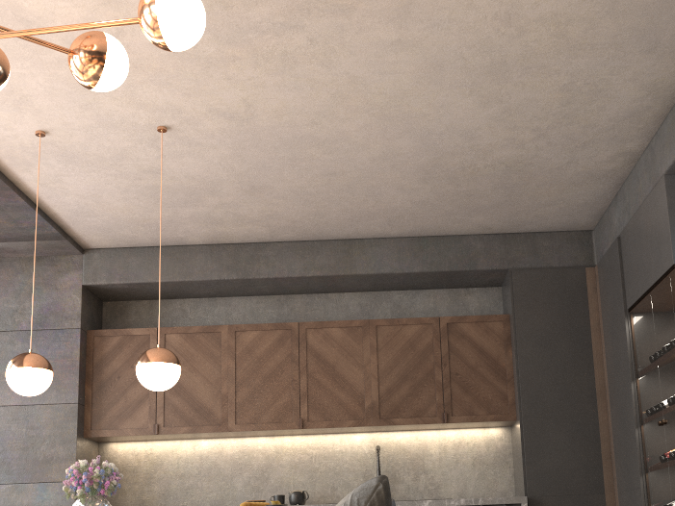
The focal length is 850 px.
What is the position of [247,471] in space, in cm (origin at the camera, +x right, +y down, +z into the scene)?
(-74, 178, 682)

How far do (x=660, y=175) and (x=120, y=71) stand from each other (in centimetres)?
346

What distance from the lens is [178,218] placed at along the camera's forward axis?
645cm

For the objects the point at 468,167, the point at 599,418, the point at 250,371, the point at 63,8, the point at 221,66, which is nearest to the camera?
the point at 63,8

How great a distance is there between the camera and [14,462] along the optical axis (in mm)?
6483

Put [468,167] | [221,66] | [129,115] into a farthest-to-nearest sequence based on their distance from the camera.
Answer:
[468,167], [129,115], [221,66]

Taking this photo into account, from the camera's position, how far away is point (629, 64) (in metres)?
4.53

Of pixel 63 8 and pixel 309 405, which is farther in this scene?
pixel 309 405

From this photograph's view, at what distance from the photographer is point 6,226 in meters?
6.40

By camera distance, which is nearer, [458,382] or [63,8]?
[63,8]

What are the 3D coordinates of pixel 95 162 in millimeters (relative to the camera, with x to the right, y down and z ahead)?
(-1498, -552, 5536)

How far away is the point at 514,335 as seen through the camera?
656cm

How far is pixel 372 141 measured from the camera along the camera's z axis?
5.32 meters

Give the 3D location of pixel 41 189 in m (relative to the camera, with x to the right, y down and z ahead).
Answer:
(-1.96, -0.41, 5.91)

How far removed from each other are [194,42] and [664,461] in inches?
155

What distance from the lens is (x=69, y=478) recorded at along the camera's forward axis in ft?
14.7

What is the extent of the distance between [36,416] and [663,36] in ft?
16.8

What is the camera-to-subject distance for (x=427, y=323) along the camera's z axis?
6.78m

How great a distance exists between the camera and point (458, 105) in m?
4.91

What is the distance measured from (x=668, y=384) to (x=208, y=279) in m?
3.61

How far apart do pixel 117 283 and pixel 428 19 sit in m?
3.74

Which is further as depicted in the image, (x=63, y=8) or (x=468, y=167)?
(x=468, y=167)

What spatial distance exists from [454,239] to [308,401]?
174cm
